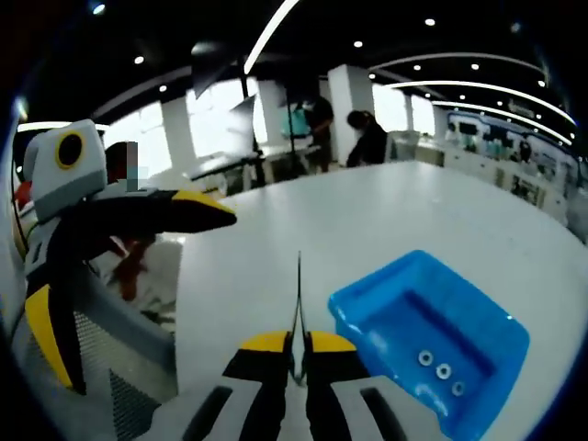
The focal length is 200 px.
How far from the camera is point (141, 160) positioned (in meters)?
2.690

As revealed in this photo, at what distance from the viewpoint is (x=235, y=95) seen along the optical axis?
9.584ft

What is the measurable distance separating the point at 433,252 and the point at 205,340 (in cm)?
33.8

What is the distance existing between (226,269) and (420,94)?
6.352 meters

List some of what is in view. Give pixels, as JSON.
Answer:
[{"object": "container", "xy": [487, 322]}, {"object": "tweezers", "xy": [298, 294]}]

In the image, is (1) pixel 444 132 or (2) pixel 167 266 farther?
(1) pixel 444 132

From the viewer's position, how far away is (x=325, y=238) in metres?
0.331

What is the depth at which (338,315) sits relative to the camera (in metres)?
0.135

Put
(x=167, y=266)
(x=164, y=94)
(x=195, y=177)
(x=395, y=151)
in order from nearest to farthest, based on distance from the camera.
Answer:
(x=195, y=177) < (x=167, y=266) < (x=395, y=151) < (x=164, y=94)

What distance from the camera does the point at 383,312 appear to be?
179 mm

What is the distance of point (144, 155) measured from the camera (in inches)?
105.99

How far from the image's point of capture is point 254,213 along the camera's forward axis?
0.471 m

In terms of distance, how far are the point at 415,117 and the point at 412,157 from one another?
4.049 metres

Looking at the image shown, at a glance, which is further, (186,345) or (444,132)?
(444,132)

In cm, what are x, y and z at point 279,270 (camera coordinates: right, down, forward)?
(-2.3, 5.0, 27.1)

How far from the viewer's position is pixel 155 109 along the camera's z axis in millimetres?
2380

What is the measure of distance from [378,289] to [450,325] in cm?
9.6

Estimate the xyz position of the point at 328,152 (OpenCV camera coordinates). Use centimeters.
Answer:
(40.5, -105.2, 227.6)
